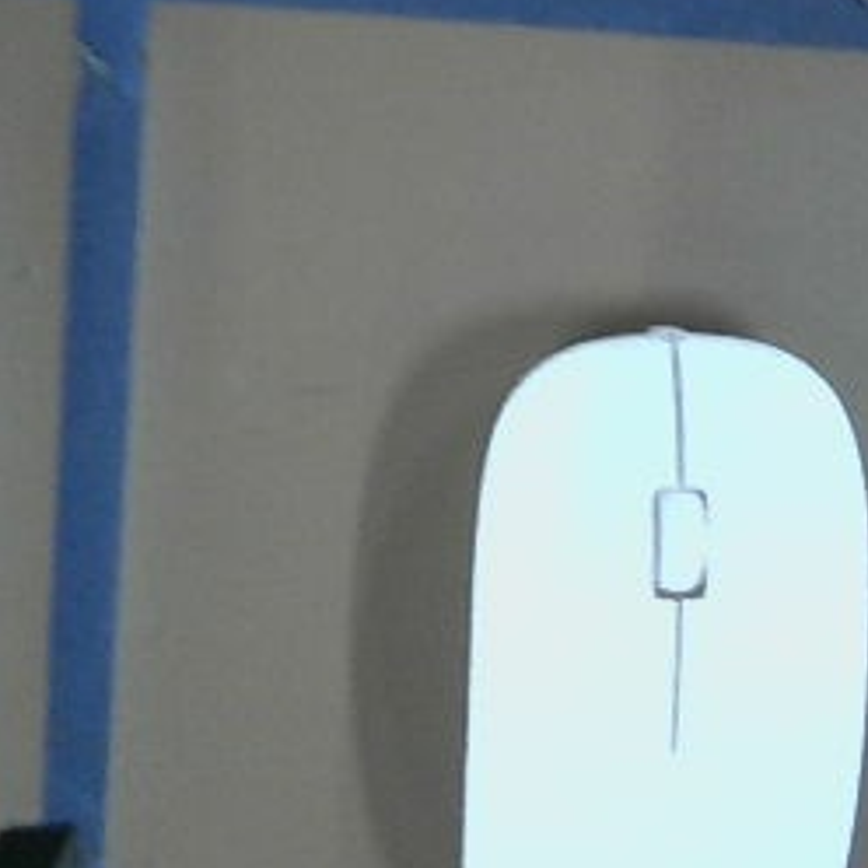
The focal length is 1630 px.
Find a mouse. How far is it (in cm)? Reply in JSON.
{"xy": [670, 537], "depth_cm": 22.6}
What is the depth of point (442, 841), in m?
0.258
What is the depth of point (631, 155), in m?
0.234
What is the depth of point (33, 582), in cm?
24.3
